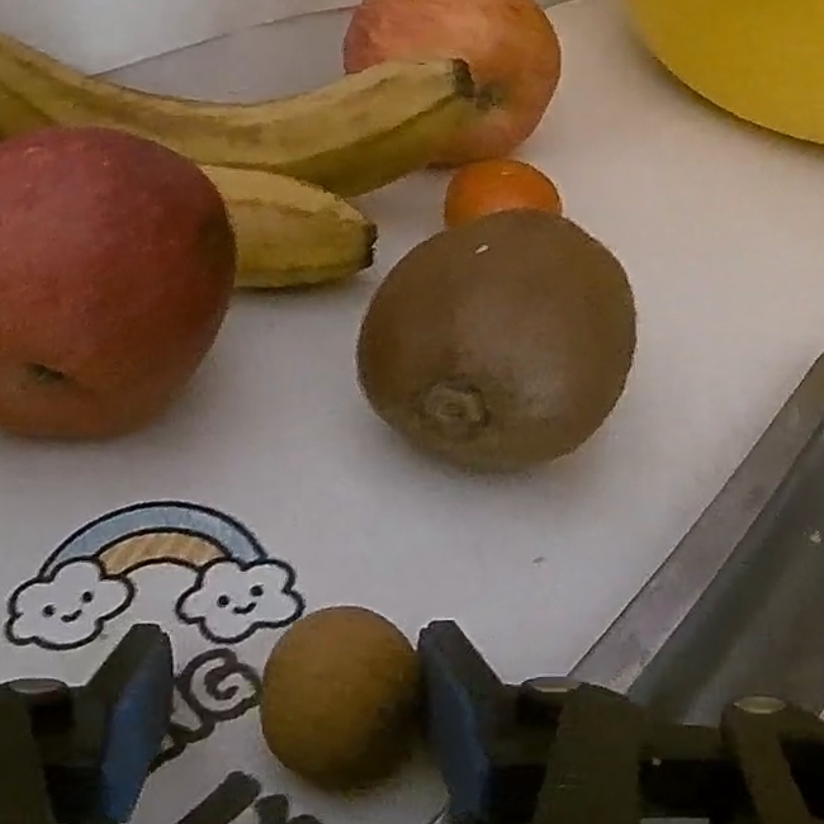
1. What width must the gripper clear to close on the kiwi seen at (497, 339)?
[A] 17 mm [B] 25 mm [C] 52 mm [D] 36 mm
[C]
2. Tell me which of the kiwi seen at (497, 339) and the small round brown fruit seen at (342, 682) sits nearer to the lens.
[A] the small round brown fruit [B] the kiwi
[A]
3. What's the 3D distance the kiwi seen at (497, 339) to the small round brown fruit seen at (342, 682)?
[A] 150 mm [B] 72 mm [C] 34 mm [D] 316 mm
[B]
